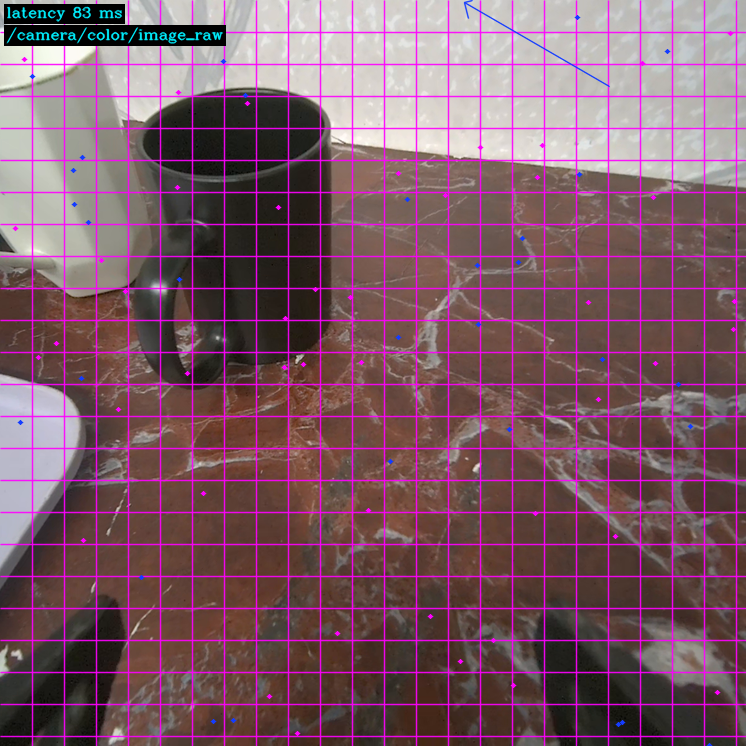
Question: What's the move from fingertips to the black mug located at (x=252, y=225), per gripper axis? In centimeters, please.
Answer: left by 2.5 cm, up by 6.3 cm, forward by 11.0 cm

